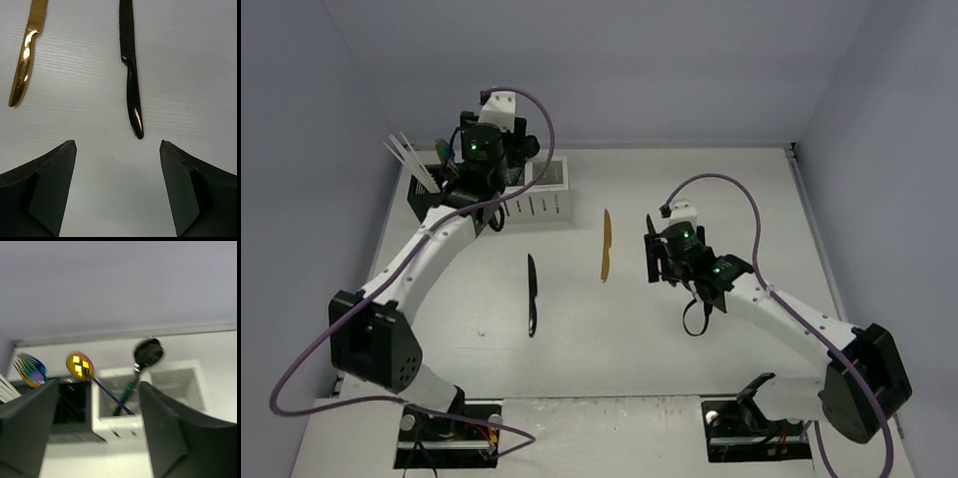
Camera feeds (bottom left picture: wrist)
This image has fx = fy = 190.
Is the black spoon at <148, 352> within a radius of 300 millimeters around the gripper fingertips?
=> yes
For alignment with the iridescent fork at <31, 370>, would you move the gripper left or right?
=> left
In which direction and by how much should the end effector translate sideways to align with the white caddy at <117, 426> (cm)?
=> right: 2.4 centimeters
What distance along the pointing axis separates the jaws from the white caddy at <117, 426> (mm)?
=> 32 millimeters
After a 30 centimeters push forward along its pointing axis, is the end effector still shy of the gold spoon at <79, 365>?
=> no
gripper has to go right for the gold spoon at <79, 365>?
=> no
